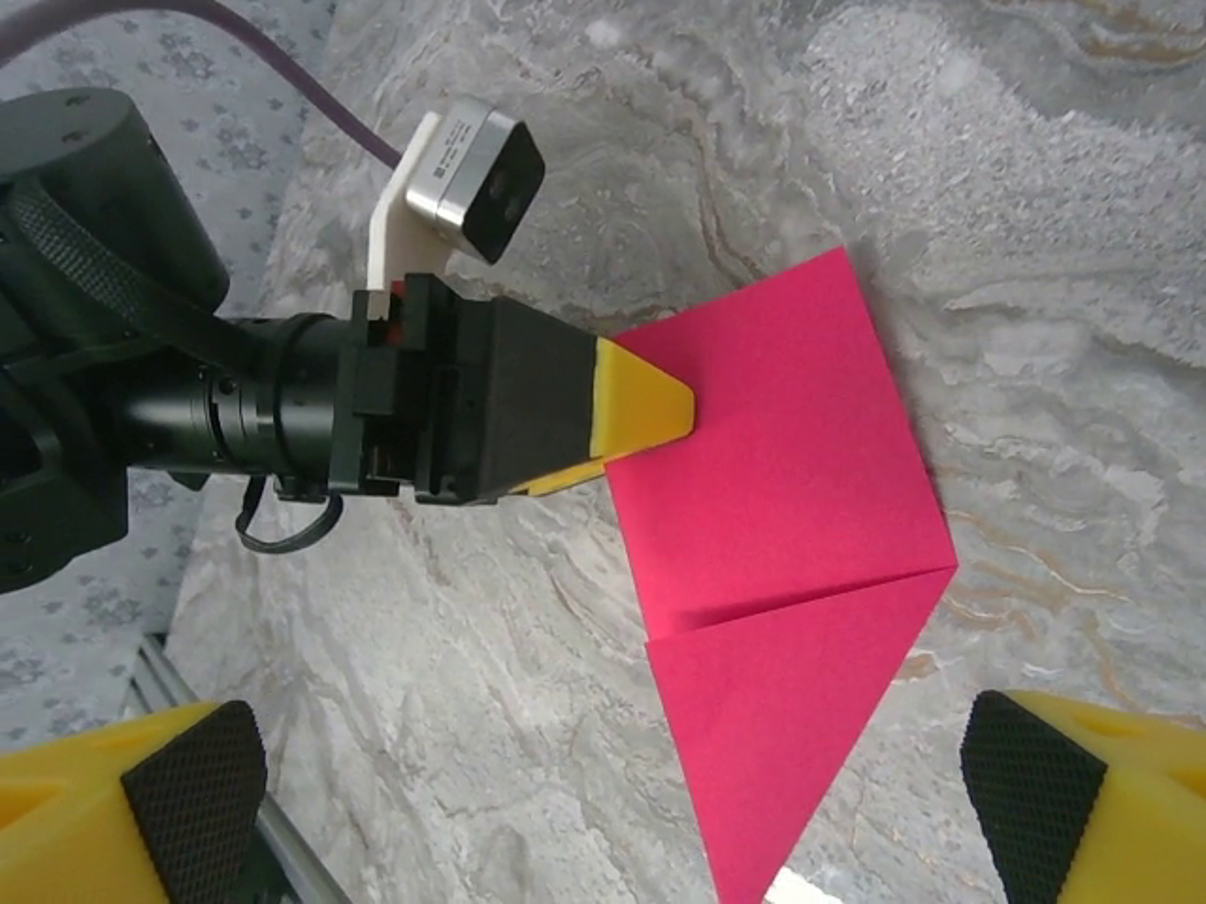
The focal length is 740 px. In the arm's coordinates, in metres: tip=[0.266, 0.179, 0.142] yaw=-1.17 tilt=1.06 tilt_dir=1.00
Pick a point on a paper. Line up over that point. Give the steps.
Paper: at (801, 473)
Where the gripper would land: (990, 722)
Gap right in the image ≈ -0.035 m
Gap up in the image ≈ 0.070 m
Image right, in the arm's axes = (cos(yaw), sin(yaw)) = (cos(-1.17), sin(-1.17)) = (0.390, -0.921)
Image up, in the arm's axes = (-sin(yaw), cos(yaw)) = (0.921, 0.390)
Move = gap right × image right + gap up × image up = -0.035 × (0.390, -0.921) + 0.070 × (0.921, 0.390) = (0.051, 0.060) m
New position = tip + move = (0.266, 0.179) + (0.051, 0.060) = (0.317, 0.239) m
Length of the move = √(0.051² + 0.060²) = 0.079 m
Lined up before moving (within 0.02 m)? 0.079 ≥ 0.02, so no
